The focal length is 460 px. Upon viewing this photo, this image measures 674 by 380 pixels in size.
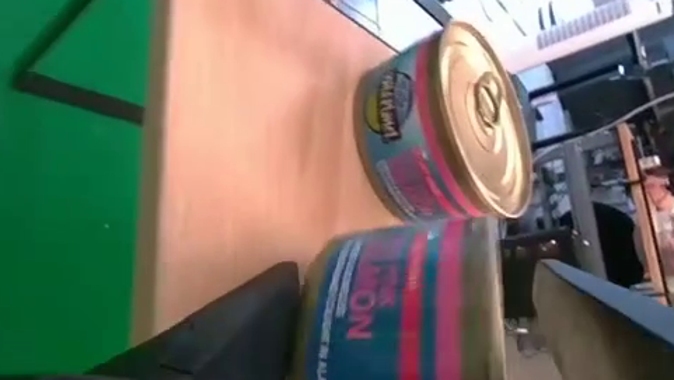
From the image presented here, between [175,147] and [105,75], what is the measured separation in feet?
0.59

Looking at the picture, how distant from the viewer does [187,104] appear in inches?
5.26

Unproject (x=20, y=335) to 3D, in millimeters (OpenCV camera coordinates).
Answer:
(-144, 67, 220)

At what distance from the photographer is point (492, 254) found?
0.09 metres

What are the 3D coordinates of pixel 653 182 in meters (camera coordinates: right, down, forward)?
(1.900, -0.044, 2.541)

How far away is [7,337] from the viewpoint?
217 mm

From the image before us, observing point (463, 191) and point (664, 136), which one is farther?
point (664, 136)

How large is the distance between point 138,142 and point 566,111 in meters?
3.73

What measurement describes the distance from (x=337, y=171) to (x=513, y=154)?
0.272ft

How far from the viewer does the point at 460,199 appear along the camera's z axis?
17.0cm

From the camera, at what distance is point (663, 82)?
2.76 m

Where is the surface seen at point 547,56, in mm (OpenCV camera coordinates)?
(1129, -715, 2350)

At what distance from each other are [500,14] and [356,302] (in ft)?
13.30

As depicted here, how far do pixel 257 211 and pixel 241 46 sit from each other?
0.179ft

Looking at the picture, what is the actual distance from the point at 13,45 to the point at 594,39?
2.52 metres

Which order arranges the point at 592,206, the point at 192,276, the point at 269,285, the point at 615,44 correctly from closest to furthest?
the point at 269,285, the point at 192,276, the point at 592,206, the point at 615,44

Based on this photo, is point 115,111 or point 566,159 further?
point 566,159

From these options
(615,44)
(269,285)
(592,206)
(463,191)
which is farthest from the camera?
(615,44)

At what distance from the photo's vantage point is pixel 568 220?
9.052ft

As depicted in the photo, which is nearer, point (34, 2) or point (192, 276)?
point (192, 276)

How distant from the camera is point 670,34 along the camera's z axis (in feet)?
9.21

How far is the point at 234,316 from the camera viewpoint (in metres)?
0.08

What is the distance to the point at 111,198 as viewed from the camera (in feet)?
0.86
